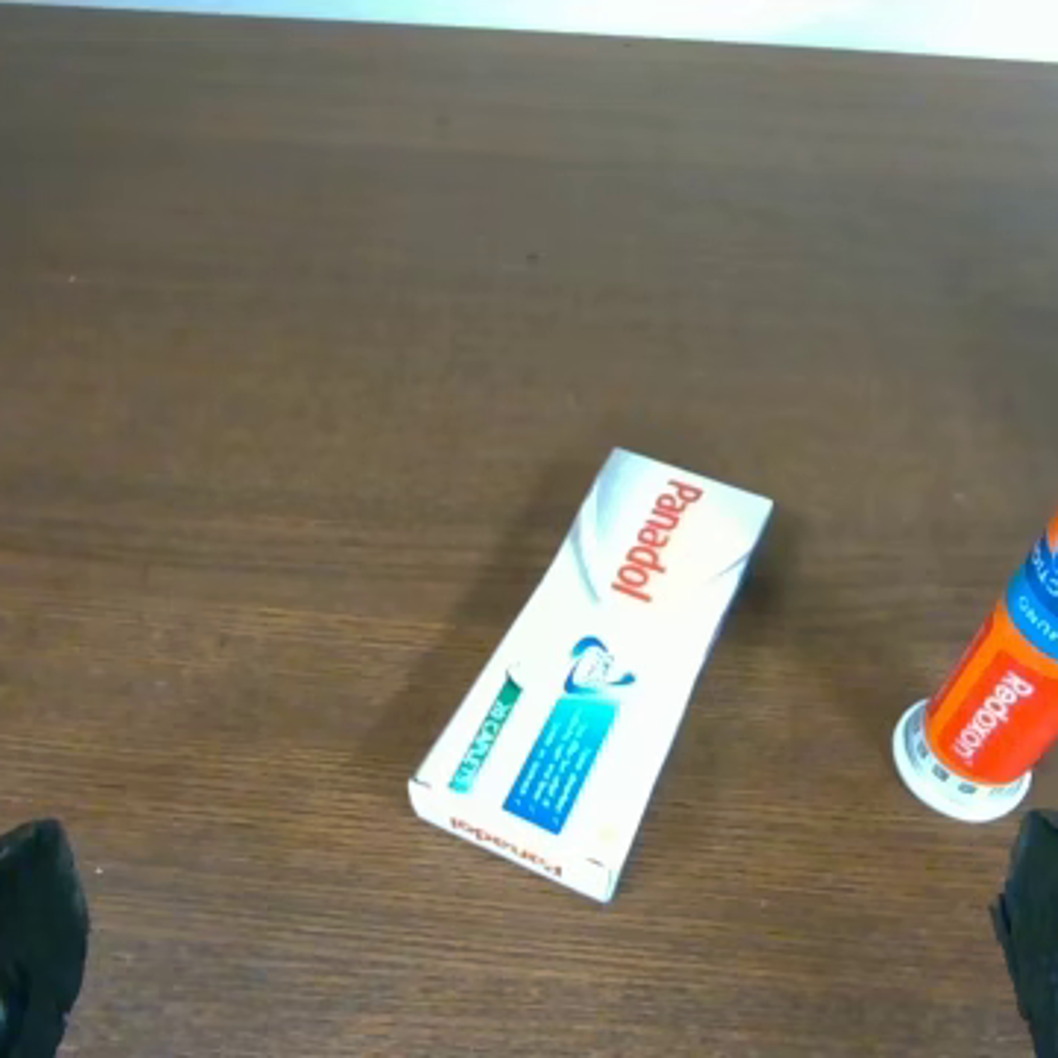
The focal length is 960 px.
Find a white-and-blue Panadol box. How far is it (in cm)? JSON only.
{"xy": [539, 768], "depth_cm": 21.7}
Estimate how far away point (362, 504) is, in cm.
30.7
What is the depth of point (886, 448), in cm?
33.3
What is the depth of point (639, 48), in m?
0.550
